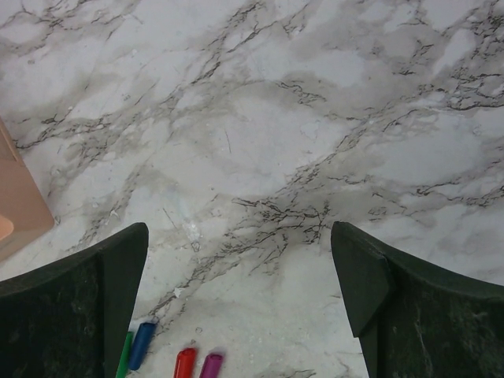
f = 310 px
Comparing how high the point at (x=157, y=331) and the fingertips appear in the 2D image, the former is lower.
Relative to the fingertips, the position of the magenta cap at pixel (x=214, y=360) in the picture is lower.
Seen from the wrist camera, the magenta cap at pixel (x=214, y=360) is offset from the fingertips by 2.6 cm left.
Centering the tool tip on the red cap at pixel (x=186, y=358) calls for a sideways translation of 4.9 cm left.
